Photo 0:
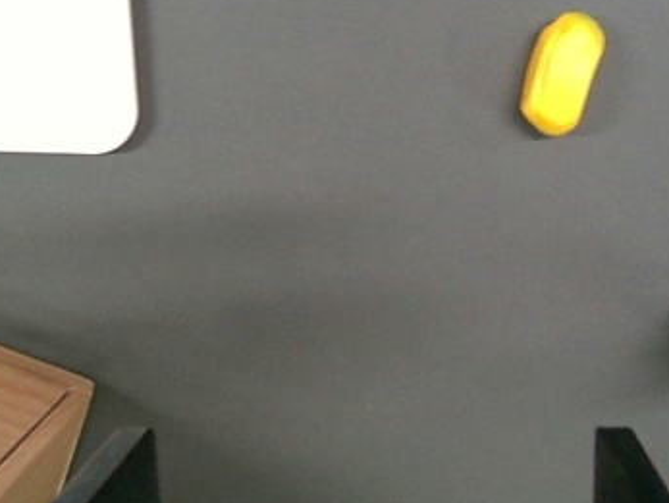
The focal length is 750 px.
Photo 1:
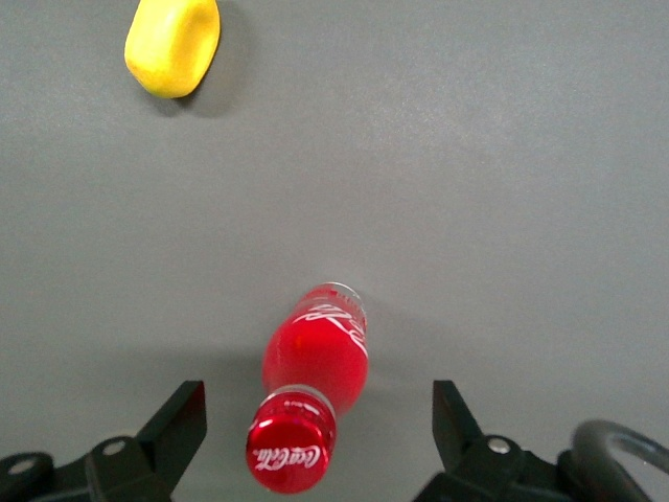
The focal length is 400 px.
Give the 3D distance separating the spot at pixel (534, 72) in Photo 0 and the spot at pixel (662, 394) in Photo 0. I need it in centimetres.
About 28.4 centimetres.
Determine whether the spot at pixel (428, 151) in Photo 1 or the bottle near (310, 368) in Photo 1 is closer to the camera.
The bottle near (310, 368) in Photo 1.
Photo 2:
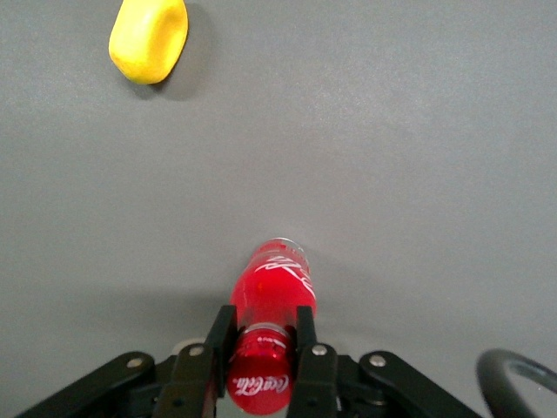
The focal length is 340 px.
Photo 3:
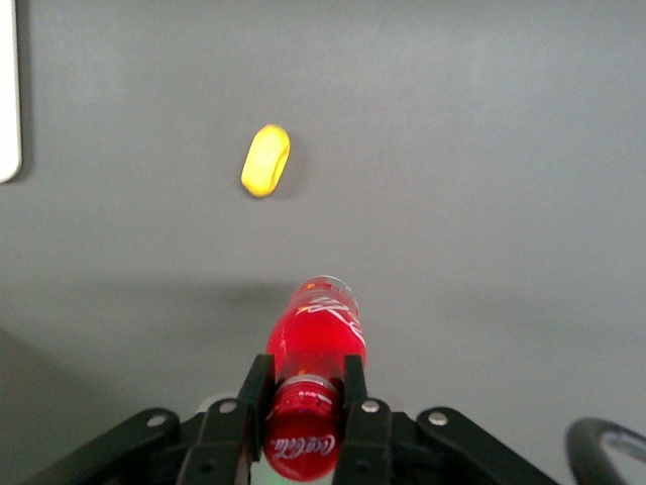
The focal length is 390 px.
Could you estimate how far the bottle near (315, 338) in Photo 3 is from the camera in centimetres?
About 16.6 centimetres.
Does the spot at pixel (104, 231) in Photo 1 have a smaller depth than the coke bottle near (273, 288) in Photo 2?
Nope.
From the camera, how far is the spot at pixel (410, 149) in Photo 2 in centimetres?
About 29.2 centimetres.
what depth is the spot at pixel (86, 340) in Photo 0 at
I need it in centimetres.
About 61.9 centimetres.
